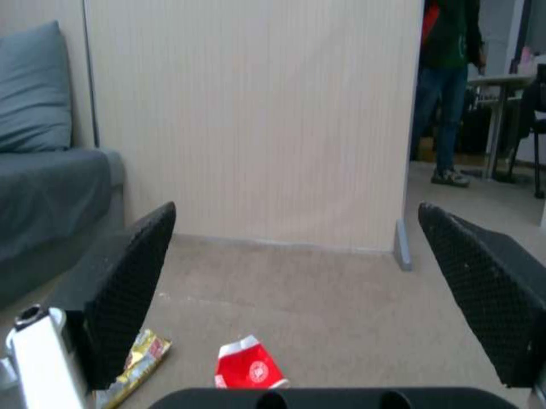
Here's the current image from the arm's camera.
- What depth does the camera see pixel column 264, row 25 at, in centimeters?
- 103.4 cm
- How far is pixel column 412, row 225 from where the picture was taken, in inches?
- 57.0 in
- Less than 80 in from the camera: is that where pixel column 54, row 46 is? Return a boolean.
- true
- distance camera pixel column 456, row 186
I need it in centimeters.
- 249.0 cm
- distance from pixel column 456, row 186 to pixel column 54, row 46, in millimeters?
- 2923 mm
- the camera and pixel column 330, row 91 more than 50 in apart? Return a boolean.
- false
